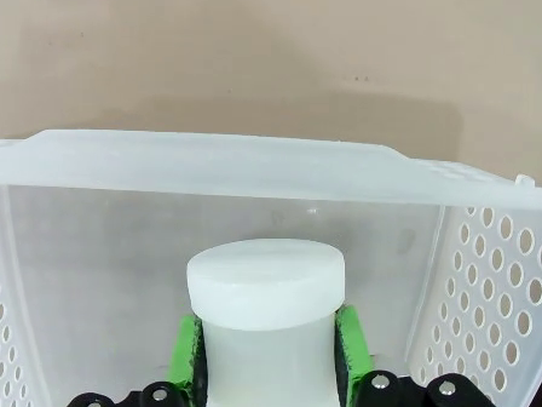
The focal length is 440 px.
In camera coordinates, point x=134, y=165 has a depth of 82 millimeters.
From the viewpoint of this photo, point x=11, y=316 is 168 millimeters away.
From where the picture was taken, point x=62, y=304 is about 173 millimeters away.
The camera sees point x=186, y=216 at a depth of 164 millimeters.
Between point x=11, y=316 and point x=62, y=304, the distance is 26 millimeters.
